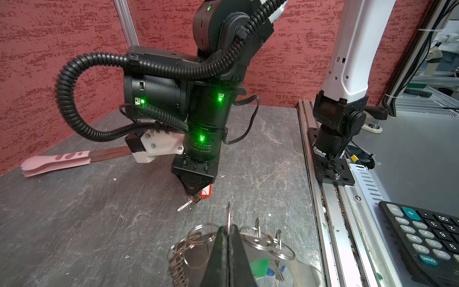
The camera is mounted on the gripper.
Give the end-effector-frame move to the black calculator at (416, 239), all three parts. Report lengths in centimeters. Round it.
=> 27 centimetres to the right, 13 centimetres down, 8 centimetres forward.
